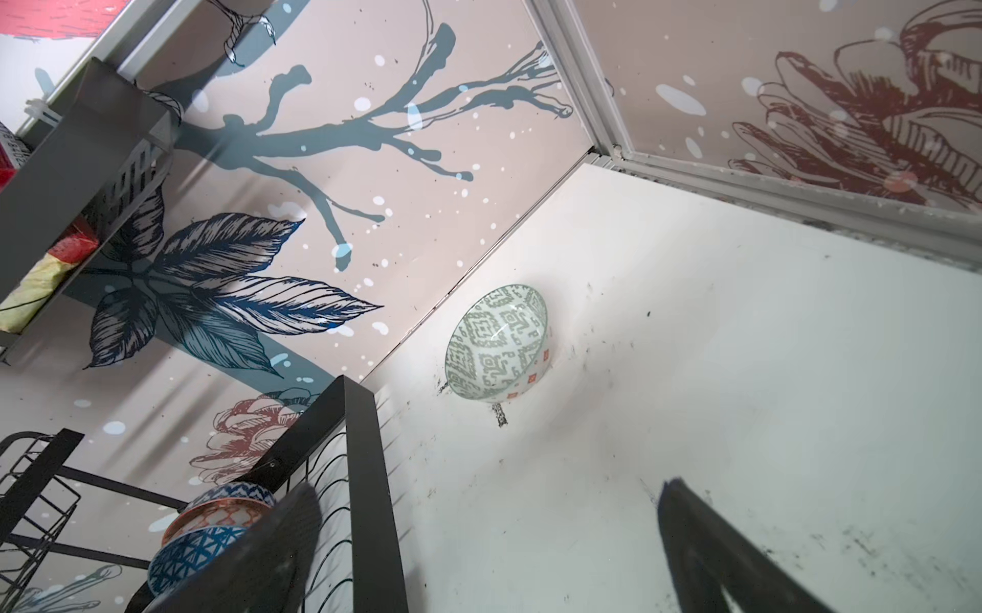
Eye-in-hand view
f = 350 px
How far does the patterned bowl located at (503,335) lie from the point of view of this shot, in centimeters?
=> 38.3 cm.
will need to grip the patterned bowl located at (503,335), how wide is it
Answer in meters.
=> 0.108 m.
